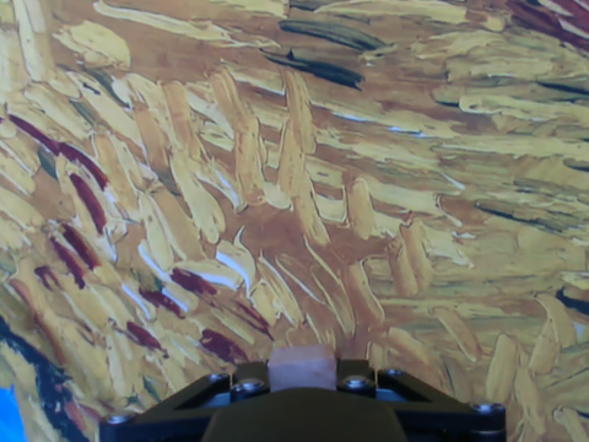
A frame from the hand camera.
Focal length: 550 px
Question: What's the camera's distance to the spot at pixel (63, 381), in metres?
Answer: around 0.301 m

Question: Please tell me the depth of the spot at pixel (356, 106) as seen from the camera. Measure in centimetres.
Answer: around 28.5 cm

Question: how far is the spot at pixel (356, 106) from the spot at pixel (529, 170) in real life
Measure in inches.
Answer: around 3.8 in

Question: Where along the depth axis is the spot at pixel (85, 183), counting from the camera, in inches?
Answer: around 11.5 in

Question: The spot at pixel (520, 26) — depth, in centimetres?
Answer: around 28.0 cm

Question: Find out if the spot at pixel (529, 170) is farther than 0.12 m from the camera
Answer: yes

